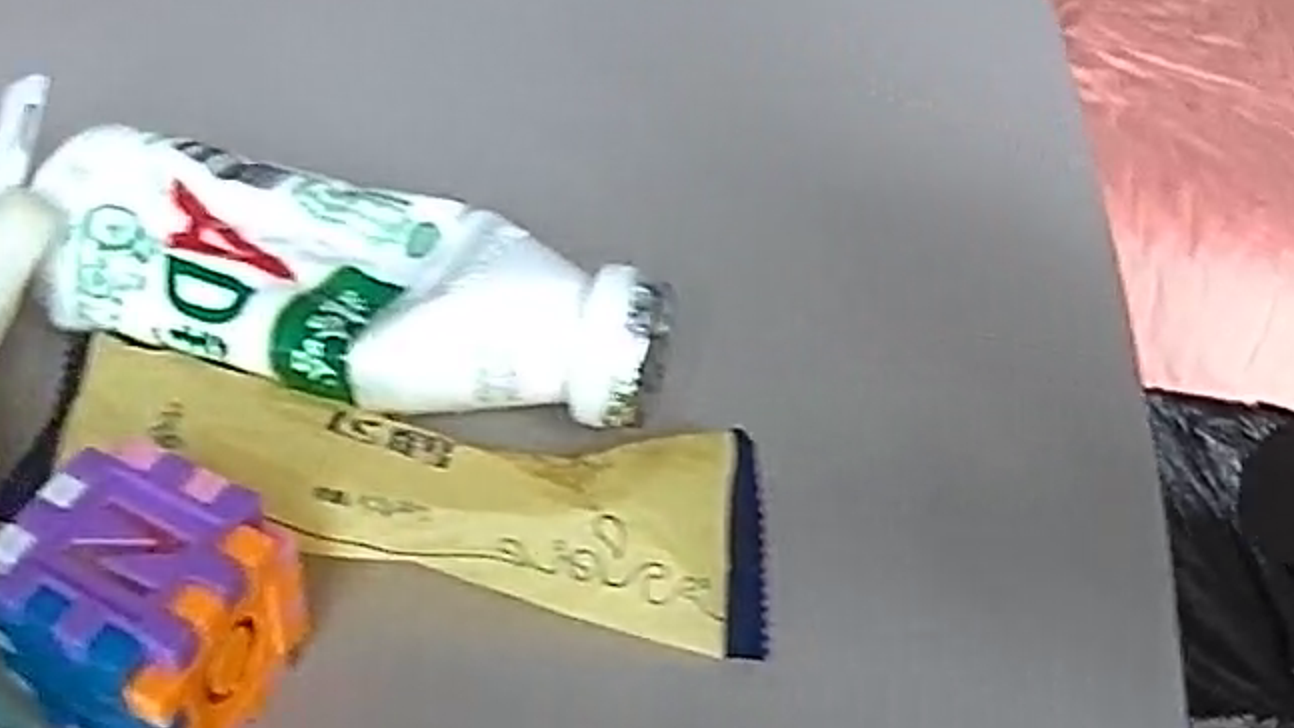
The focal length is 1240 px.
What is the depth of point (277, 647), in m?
0.213
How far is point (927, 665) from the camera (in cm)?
22.8
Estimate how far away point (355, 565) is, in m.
0.239
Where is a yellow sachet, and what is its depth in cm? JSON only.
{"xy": [641, 533], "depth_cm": 22.6}
